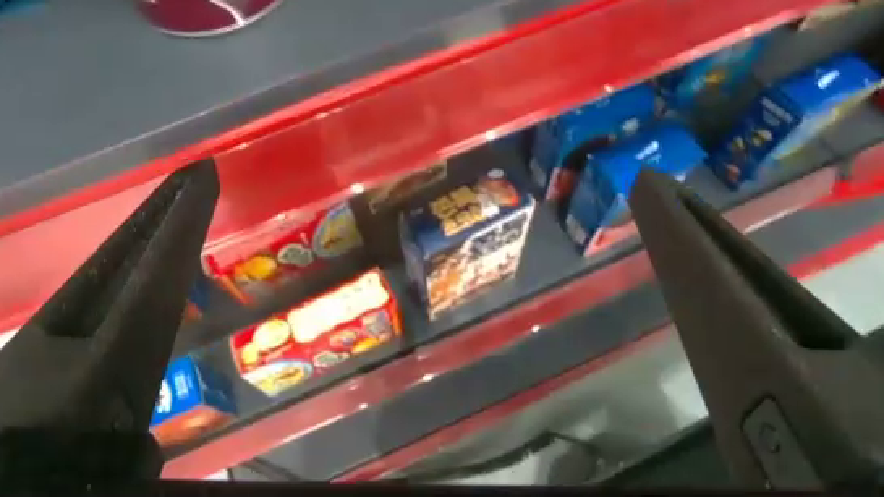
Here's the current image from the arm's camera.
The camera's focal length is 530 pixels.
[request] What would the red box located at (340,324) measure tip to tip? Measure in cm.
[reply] about 14.4 cm
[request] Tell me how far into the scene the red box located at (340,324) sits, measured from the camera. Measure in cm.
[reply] about 44.8 cm
